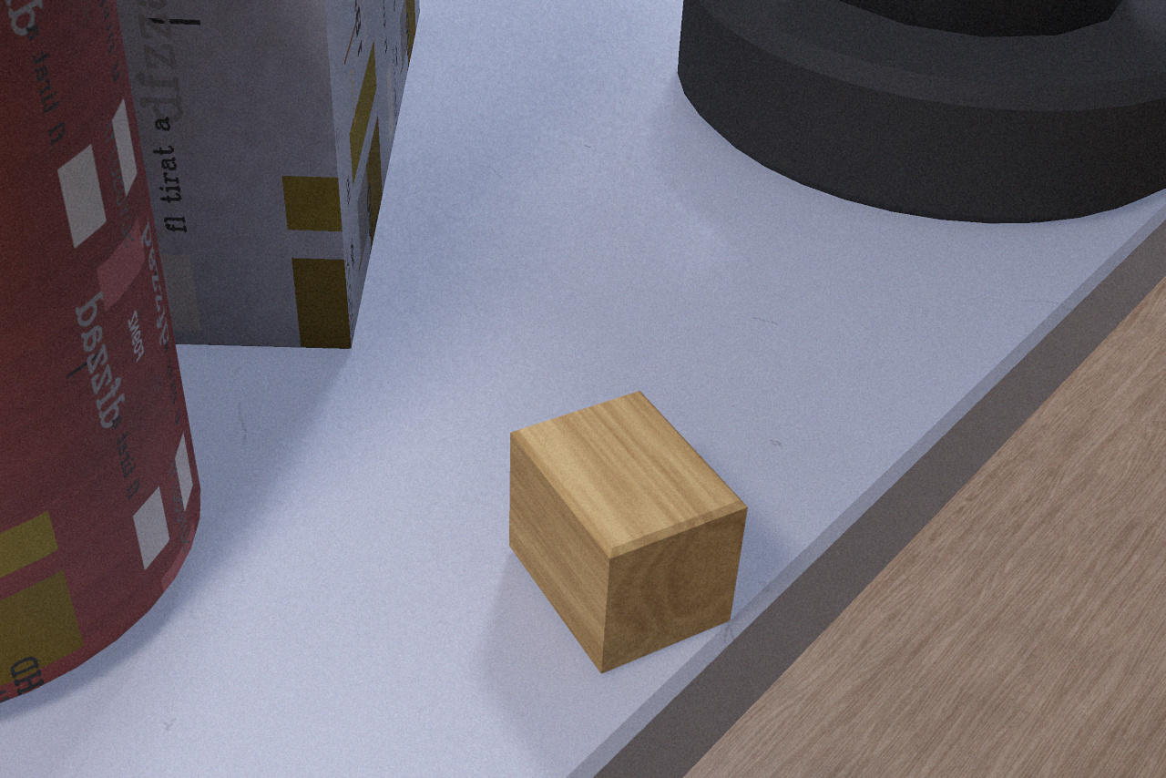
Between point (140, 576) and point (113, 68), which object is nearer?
point (113, 68)

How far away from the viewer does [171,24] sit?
23.3 cm

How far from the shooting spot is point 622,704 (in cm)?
21.0

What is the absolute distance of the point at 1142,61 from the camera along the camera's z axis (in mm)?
316

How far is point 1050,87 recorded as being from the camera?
0.997ft

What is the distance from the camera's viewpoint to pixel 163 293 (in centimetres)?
20.6

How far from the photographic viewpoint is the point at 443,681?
0.695 ft

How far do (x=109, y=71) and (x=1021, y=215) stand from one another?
21.6 centimetres

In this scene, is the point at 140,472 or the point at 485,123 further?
the point at 485,123

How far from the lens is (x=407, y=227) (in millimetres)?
313

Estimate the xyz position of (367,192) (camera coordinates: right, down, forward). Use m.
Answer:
(-0.046, -0.041, 0.295)

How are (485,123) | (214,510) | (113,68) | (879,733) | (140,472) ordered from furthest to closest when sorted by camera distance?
(879,733), (485,123), (214,510), (140,472), (113,68)

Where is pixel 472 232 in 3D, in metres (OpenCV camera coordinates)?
(-0.025, -0.035, 0.313)

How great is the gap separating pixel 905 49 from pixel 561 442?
15.2cm

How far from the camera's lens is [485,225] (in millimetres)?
315

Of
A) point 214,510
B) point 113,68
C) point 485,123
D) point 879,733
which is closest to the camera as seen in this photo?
point 113,68

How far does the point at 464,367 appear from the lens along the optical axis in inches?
10.77

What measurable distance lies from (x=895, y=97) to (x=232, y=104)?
0.146 metres

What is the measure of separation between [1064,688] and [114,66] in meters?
1.383

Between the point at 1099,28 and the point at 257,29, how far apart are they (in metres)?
0.202

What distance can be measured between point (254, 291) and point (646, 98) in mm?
141

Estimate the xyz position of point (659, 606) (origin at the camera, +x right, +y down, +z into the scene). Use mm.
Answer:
(12, 33, 211)
